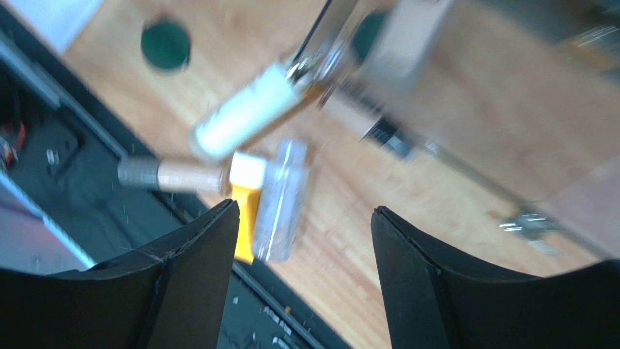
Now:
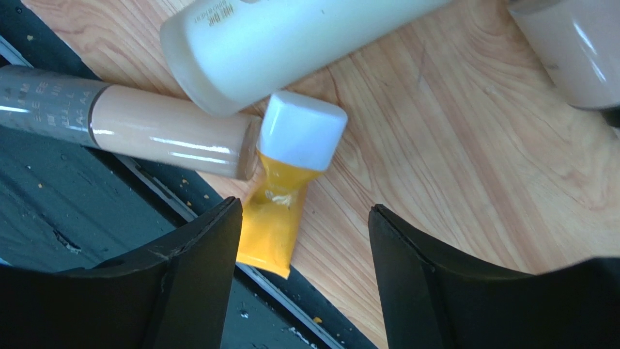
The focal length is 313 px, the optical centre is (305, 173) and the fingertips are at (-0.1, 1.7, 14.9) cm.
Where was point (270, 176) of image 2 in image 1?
[234, 193]
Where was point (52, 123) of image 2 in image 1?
[142, 175]
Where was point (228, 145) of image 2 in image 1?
[214, 178]
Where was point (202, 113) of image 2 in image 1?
[203, 167]
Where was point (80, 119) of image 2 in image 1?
[153, 172]
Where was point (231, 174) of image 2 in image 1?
[217, 193]
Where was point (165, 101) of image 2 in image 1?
[186, 163]
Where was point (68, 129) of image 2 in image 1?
[148, 177]
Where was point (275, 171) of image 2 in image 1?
[236, 190]
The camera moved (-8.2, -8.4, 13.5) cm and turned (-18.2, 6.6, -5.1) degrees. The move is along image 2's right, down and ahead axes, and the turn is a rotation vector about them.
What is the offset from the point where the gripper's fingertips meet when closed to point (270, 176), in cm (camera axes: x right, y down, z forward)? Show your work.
Match in image 1: (234, 193)
Lens distortion: small
Corrected for the turn = (234, 193) rotated by (18.2, -6.6, 5.1) degrees = (194, 82)
Parallax in y = 82 - 176 = -94 px
Pixels from centre = 82 - 173 = -91 px
Depth = (focal length × move down - pixels from centre × move ahead) / parallax = (313 × (-8.4) - (-91) × 13.5) / (-94) = (-2629.2 - (-1228.5)) / (-94) = -1400.7 / (-94) = 14.9 cm
Right of the camera = (x - centre x) × depth / focal length = (270 - 305) × 14.9 / 313 = -1.7 cm
Down from the camera = (y - centre y) × depth / focal length = (176 - 173) × 14.9 / 313 = 0.1 cm
Offset = (right, down, depth) - fingertips = (-1.7, 0.1, 14.9) - (-0.1, 1.7, 14.9) = (-1.6, -1.6, 0.0) cm
Between the fingers? maybe
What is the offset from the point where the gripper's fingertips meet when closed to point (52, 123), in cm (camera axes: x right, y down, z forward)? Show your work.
Match in image 1: (142, 175)
Lens distortion: small
Corrected for the turn = (142, 175) rotated by (18.2, -6.6, 5.1) degrees = (86, 50)
Parallax in y = 50 - 123 = -73 px
Pixels from centre = 50 - 173 = -123 px
Depth = (focal length × move down - pixels from centre × move ahead) / parallax = (313 × (-8.4) - (-123) × 13.5) / (-73) = (-2629.2 - (-1660.5)) / (-73) = -968.7 / (-73) = 13.3 cm
Right of the camera ≈ -10.9 cm
Down from the camera ≈ -2.2 cm
Offset = (right, down, depth) - fingertips = (-10.9, -2.2, 13.3) - (-0.1, 1.7, 14.9) = (-10.8, -3.9, -1.6) cm
Between the fingers? no
